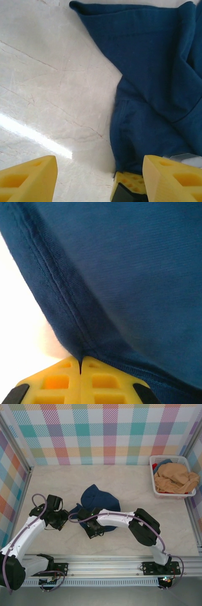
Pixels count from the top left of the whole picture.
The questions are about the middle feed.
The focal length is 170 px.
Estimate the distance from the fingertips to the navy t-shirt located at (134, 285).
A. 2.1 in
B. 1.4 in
A.
